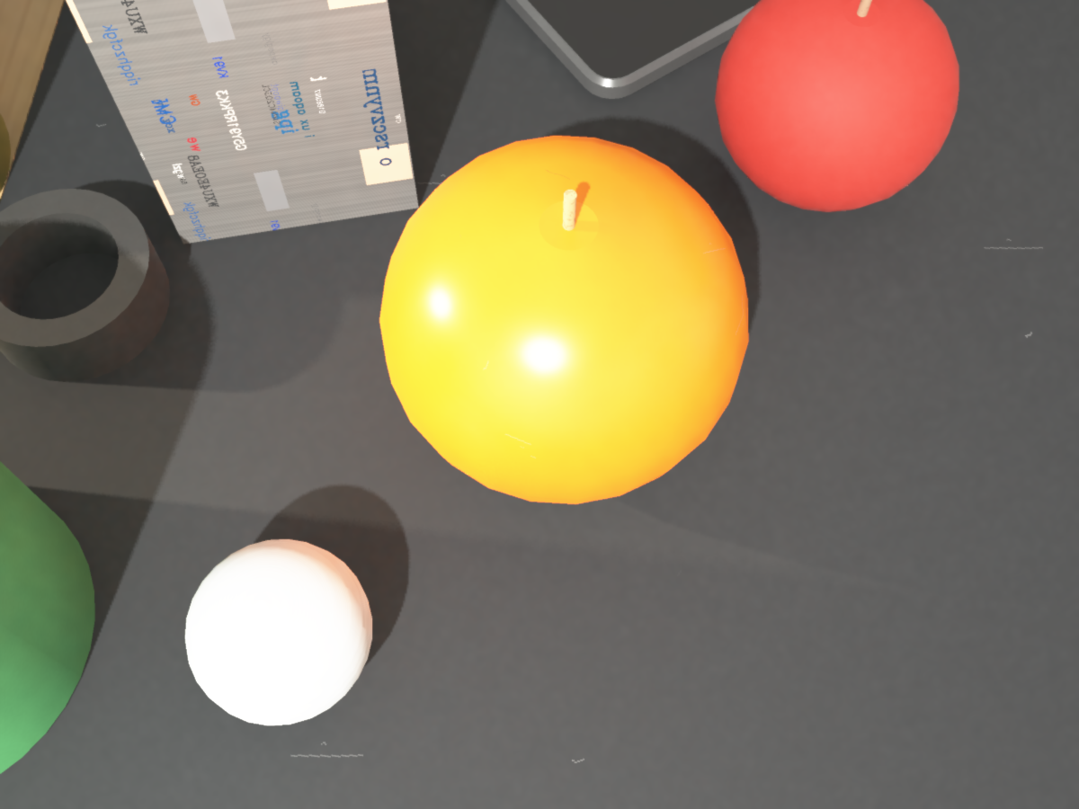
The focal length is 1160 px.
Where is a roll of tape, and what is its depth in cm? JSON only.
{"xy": [104, 322], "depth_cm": 28.9}
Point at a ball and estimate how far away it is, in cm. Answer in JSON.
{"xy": [279, 632], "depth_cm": 23.5}
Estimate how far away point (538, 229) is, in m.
0.23
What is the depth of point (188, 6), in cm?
24.8
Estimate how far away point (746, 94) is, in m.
0.29
